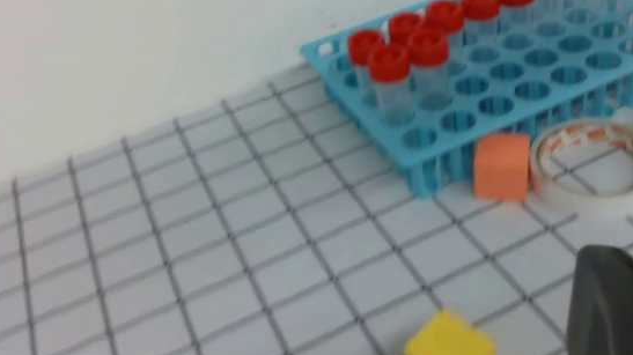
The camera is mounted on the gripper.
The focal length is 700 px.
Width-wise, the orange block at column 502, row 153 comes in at 3.6 cm.
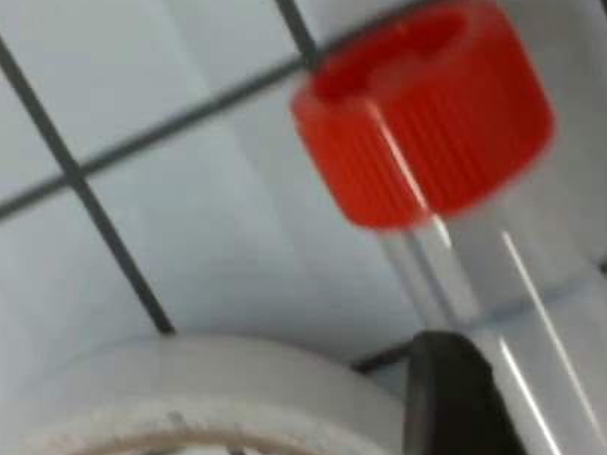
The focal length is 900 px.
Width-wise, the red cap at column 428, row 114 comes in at 2.9 cm.
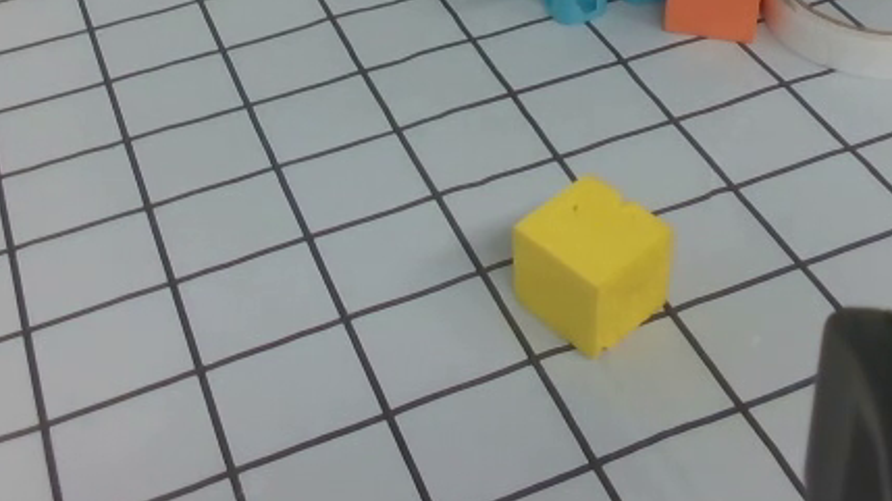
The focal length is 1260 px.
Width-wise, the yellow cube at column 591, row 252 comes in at 4.9 cm.
